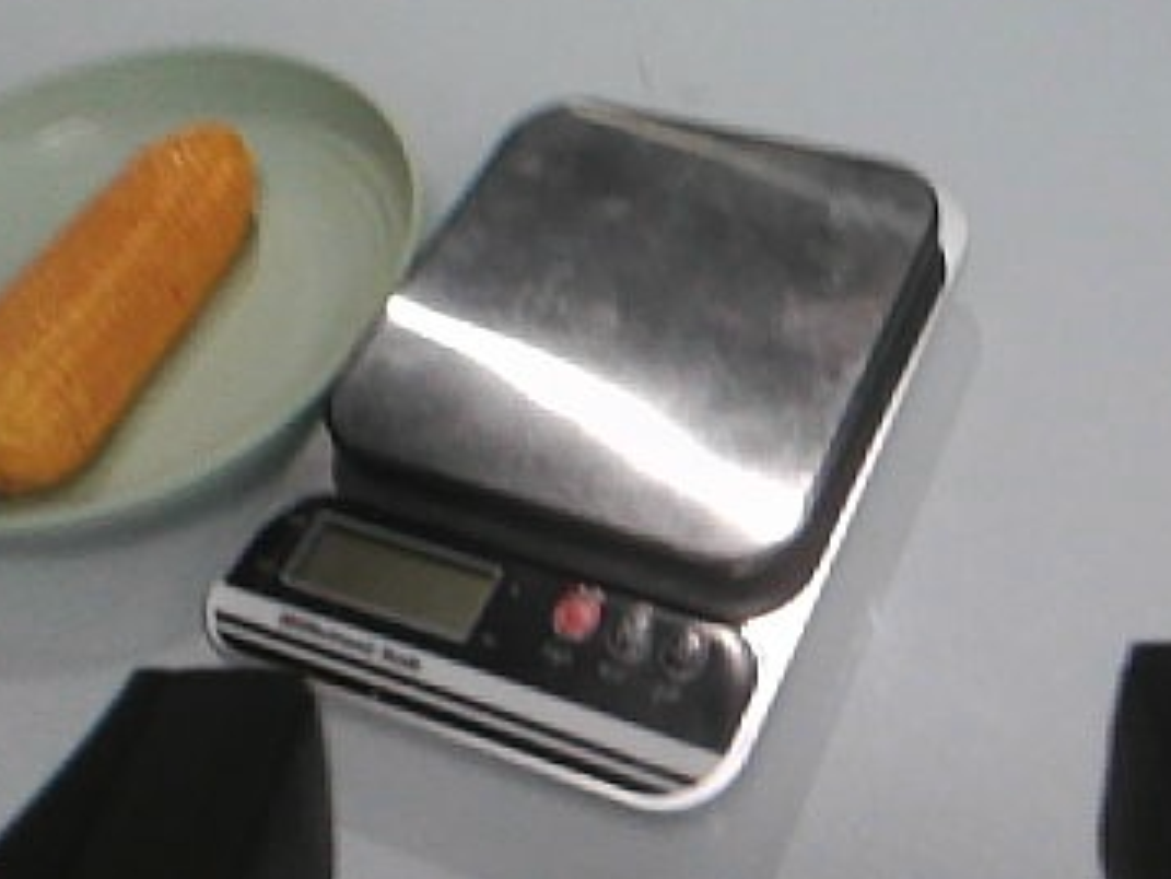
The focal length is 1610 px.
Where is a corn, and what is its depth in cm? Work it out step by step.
Position in the image: (96, 306)
Endpoints: (38, 256), (163, 362)
Apparent size = √((163 − 38)² + (362 − 256)²) = 164 px
Real size ≈ 4.6 cm
Depth = focal length × real size / apparent size = 1610 × 4.6 / 164 = 45.2 cm
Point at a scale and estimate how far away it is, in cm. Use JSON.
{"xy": [637, 332], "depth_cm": 42.7}
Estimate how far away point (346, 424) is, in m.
0.420
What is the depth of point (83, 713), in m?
0.415
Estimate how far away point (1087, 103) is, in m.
0.526
